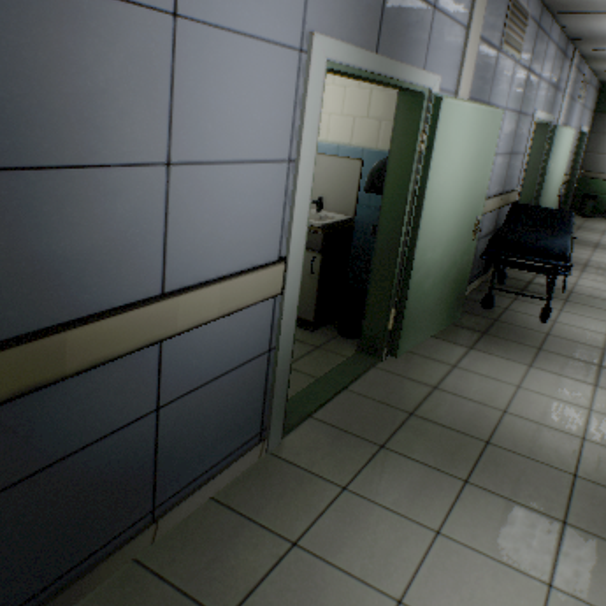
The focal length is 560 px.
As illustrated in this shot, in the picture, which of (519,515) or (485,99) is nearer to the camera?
(519,515)

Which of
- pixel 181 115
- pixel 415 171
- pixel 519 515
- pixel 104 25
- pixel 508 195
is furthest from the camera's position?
pixel 508 195

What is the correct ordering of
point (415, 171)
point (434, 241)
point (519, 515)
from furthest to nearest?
point (434, 241) → point (415, 171) → point (519, 515)

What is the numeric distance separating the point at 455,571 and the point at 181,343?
5.11 ft

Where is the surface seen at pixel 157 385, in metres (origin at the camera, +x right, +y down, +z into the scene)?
(-0.58, 0.32, 2.23)

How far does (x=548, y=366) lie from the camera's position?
4.89m

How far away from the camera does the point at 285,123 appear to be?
2521 millimetres

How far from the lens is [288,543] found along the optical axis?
2569 mm

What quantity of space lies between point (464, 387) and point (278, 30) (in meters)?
2.98

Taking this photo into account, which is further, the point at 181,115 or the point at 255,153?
the point at 255,153

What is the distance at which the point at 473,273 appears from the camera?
681 centimetres

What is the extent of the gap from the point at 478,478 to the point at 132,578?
191 cm

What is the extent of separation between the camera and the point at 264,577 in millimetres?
2375

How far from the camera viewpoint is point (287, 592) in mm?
2315

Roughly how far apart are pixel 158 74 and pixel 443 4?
2.77 meters

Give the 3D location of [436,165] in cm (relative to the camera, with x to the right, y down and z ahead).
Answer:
(99, -103, 418)

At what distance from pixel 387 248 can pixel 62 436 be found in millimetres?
2972

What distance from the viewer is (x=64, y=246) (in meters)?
1.67

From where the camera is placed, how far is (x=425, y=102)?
396cm

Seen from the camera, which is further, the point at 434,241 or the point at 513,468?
the point at 434,241

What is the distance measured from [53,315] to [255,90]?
3.98ft

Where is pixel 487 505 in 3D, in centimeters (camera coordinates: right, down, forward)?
(95, 104, 301)

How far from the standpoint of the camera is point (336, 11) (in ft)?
8.66
